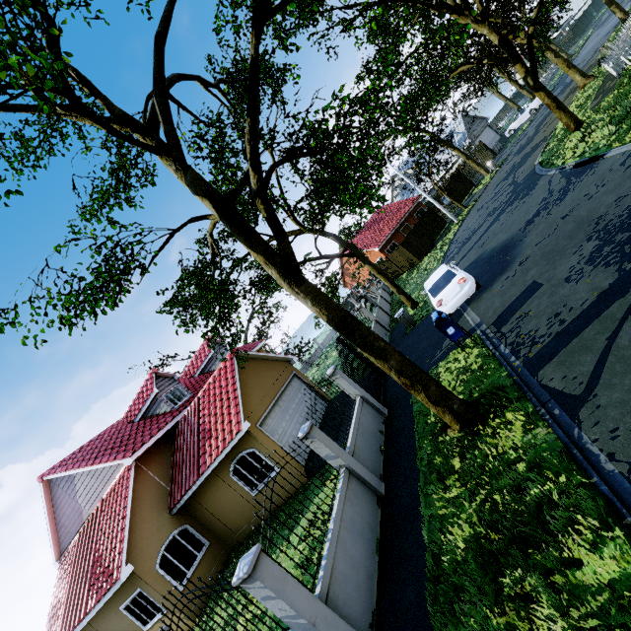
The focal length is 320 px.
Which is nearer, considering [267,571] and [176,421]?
[267,571]

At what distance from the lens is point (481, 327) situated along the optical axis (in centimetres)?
978

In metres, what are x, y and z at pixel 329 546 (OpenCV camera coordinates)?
(0.26, 4.21, 5.75)

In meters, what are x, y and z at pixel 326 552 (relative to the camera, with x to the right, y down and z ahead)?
(0.20, 4.25, 5.66)

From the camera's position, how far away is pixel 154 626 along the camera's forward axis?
12508 millimetres

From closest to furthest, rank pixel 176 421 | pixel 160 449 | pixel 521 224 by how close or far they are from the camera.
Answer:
1. pixel 521 224
2. pixel 160 449
3. pixel 176 421

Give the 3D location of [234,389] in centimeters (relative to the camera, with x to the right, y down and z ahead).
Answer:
(-344, 315, 1335)

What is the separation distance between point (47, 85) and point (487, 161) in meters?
41.7

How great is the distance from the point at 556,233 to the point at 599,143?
5.39 meters

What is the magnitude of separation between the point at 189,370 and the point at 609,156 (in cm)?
2661

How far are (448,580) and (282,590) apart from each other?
2.45m

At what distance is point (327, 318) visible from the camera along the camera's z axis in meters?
6.66

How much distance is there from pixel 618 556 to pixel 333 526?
14.1 feet

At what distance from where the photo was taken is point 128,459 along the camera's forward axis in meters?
14.3

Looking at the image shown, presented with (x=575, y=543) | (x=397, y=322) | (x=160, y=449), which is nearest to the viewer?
(x=575, y=543)

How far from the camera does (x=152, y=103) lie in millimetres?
8031

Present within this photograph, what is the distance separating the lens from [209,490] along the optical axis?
13852 mm

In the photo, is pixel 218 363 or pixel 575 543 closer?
pixel 575 543

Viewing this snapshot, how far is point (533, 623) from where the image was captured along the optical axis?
3.49 meters

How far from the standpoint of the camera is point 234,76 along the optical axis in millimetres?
14320

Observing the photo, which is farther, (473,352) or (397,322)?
(397,322)

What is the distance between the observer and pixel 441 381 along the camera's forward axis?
916 cm

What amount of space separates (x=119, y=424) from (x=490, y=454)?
68.9 feet
